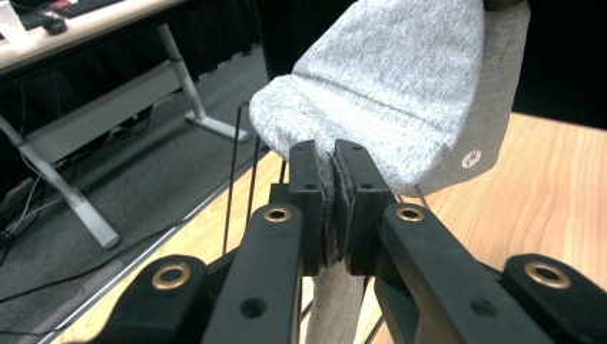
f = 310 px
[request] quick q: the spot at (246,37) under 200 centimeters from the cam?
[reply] no
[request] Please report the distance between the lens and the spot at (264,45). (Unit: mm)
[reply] 1338
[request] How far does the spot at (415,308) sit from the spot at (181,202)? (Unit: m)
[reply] 1.40
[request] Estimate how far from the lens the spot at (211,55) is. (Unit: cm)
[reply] 222
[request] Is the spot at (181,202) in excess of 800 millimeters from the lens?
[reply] yes
